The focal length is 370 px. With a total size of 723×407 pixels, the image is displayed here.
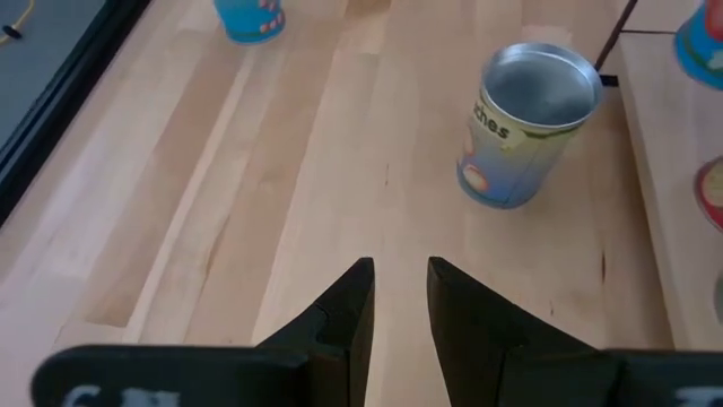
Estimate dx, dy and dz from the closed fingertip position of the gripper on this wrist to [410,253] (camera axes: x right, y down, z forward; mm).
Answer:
(24, 15, 160)

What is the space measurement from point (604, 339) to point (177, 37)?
0.48 m

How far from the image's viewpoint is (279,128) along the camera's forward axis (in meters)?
0.33

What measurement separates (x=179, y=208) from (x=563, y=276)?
0.30m

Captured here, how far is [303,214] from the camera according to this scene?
0.29 metres

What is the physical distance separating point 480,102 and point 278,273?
0.18m

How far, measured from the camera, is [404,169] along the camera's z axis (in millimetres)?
304

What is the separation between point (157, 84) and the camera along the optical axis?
36.6cm

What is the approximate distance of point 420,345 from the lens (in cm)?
24.1

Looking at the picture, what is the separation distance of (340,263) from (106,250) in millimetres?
186

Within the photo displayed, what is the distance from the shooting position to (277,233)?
0.932 ft

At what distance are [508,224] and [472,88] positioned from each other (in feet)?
0.45

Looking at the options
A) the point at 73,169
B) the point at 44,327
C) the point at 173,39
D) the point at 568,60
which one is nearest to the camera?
the point at 568,60

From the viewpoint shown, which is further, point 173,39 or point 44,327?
point 173,39

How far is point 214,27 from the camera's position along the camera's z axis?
40.1 cm

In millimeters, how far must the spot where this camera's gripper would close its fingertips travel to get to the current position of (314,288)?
165

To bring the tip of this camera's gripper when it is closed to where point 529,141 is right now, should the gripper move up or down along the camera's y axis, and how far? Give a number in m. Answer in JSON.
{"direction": "up", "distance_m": 0.057}

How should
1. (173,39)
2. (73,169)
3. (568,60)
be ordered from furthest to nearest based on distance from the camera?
1. (173,39)
2. (73,169)
3. (568,60)

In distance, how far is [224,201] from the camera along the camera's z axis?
299 mm

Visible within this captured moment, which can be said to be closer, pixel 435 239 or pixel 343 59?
pixel 435 239

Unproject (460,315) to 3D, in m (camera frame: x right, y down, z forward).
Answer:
(0.020, 0.023, 0.076)

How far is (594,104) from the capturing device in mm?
204

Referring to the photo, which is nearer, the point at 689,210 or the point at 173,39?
the point at 689,210

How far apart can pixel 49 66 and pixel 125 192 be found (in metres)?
1.93

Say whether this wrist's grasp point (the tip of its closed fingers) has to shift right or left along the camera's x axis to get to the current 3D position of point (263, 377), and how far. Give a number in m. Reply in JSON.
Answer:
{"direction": "left", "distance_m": 0.020}

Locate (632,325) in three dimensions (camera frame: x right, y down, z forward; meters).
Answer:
(0.177, 0.078, 0.239)

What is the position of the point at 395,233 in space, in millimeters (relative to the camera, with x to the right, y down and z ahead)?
(24, 20, 278)
